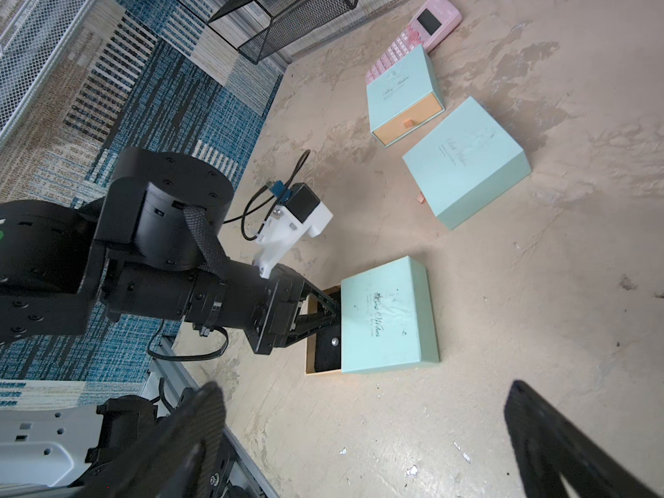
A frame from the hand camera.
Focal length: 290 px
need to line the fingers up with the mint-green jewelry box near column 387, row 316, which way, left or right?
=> Right.
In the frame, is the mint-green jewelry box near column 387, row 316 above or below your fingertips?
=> Above.
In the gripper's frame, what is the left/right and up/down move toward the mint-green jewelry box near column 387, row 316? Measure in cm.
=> 2.2 cm right, 10.4 cm down.
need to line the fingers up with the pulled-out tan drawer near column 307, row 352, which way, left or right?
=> Left.
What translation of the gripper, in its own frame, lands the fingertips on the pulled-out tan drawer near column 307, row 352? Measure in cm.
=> 6.8 cm left, 18.0 cm down, 18.9 cm forward.
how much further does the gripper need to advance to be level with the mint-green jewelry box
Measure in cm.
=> Approx. 16.1 cm.
